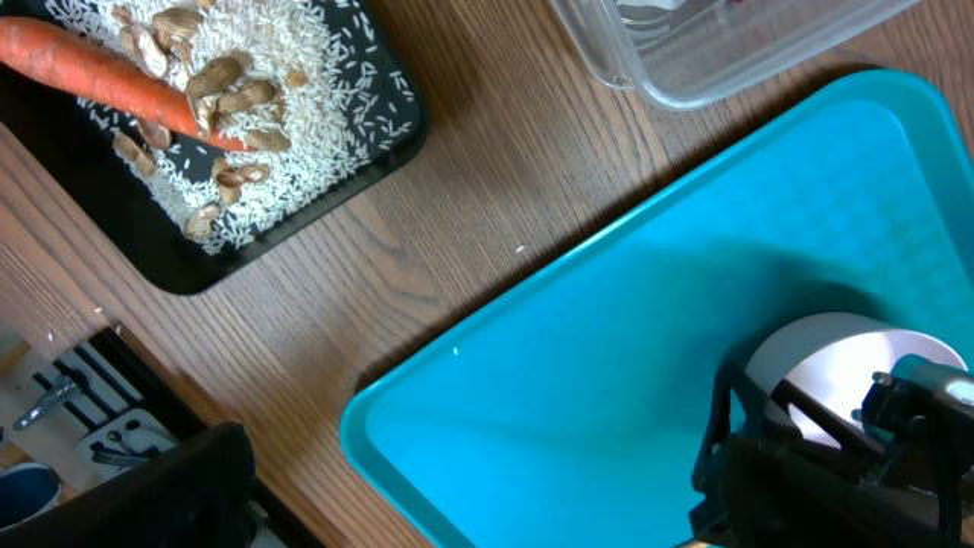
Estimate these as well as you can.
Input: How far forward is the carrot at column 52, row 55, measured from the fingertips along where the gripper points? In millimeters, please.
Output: About 197 mm, forward only.
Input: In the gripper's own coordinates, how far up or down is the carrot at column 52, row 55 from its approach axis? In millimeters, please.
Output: Shift 63 mm up.
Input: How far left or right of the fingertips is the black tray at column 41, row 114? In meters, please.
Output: Just about 0.249 m to the left.
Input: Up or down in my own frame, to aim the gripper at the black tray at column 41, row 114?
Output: Move the gripper up.
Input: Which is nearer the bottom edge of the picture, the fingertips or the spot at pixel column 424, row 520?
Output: The spot at pixel column 424, row 520 is nearer the bottom of the picture than the fingertips.
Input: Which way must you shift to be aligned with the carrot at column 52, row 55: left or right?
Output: Hmm, left.
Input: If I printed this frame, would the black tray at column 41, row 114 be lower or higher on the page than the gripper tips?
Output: The black tray at column 41, row 114 is higher in the frame.
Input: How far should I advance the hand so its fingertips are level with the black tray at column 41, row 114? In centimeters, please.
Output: 21.3 cm in the pointing direction.
